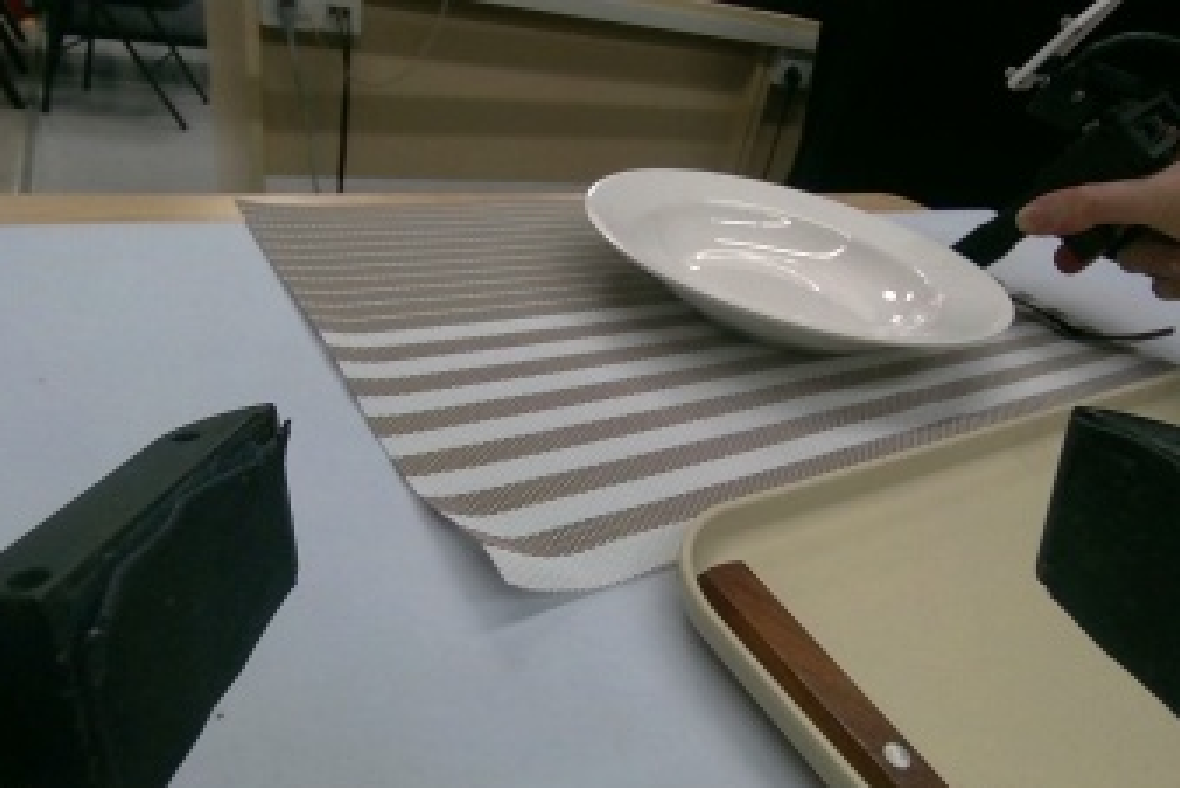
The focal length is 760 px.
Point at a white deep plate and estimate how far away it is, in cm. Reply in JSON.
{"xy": [814, 274], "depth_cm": 43.1}
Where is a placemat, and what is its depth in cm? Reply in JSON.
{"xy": [582, 415], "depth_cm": 27.7}
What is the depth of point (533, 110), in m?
1.646
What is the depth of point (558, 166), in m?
1.754
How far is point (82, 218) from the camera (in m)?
0.385
